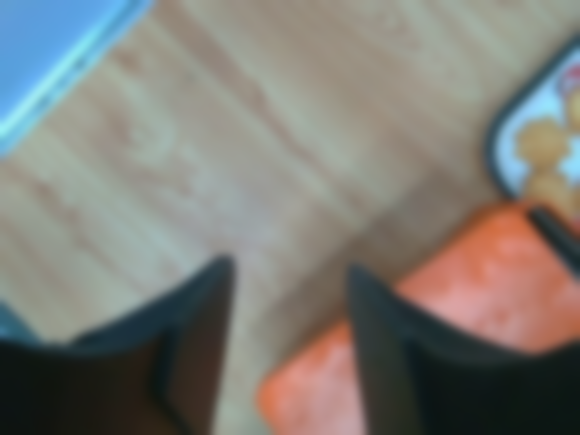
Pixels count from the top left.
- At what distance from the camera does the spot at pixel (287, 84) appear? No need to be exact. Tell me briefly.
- 0.31 meters.
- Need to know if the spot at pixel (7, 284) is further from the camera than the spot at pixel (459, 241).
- Yes
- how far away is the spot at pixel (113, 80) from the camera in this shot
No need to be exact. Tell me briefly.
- Depth: 0.31 meters.
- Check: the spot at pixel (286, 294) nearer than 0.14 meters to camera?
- No
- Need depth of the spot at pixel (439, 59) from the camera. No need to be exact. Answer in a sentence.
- It's 0.31 meters away.
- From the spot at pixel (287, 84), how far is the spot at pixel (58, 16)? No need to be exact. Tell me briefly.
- About 0.19 meters.
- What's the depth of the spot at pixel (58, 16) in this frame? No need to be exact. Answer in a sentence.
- It's roughly 0.30 meters from the lens.
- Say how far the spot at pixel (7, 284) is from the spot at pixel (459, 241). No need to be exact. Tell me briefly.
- 0.33 meters
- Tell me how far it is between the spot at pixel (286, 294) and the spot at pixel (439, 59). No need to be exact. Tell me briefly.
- Looks like 0.22 meters.
